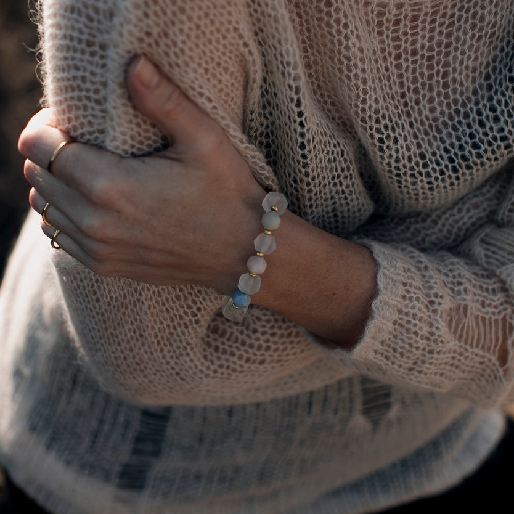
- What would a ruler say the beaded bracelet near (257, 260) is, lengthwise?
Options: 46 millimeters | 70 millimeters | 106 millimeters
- 70 millimeters
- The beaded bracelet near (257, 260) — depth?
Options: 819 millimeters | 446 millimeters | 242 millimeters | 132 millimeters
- 446 millimeters
